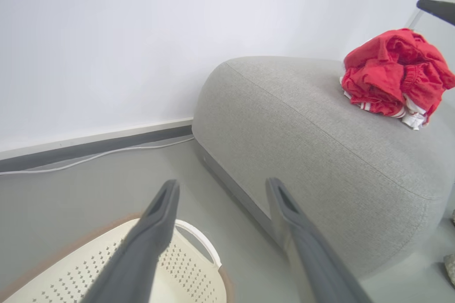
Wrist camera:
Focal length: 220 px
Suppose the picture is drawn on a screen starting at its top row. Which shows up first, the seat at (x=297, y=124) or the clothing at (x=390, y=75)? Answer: the clothing
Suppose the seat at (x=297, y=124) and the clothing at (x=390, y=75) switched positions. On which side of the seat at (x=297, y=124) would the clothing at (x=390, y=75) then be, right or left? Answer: left
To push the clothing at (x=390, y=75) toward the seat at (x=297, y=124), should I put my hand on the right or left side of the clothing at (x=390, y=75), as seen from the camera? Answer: right
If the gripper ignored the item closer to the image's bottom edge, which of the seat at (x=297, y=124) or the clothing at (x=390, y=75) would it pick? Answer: the clothing
